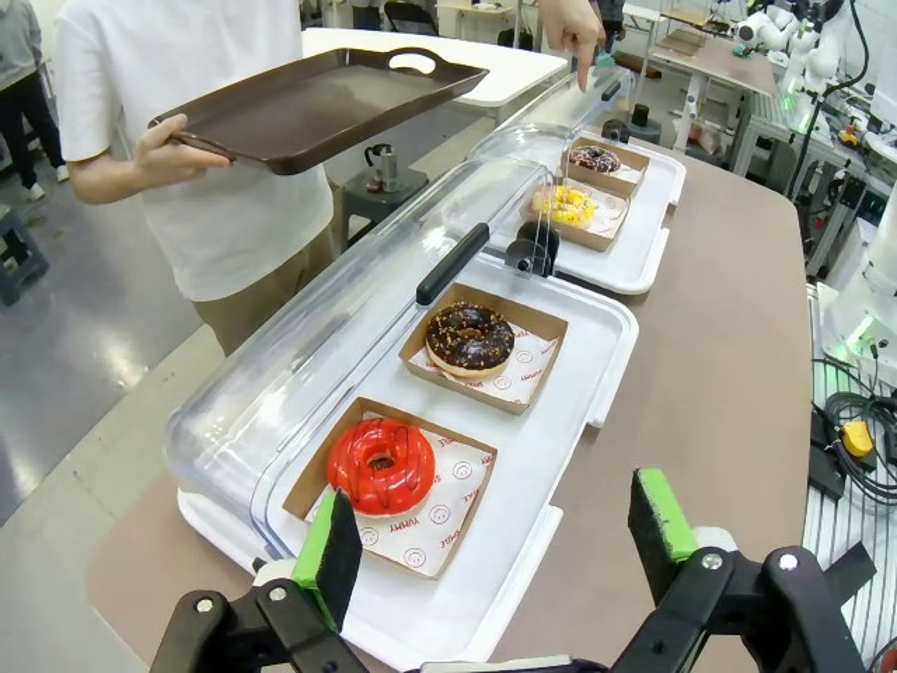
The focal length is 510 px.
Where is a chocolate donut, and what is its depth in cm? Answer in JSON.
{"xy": [468, 337], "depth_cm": 52.3}
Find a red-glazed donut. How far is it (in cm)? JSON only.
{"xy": [381, 463], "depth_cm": 42.6}
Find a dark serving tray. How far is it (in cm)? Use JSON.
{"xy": [295, 115], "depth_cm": 54.1}
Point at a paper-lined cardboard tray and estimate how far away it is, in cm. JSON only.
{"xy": [512, 389], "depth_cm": 51.3}
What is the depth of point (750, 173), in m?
2.353
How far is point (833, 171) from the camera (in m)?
1.928
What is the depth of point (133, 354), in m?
1.612
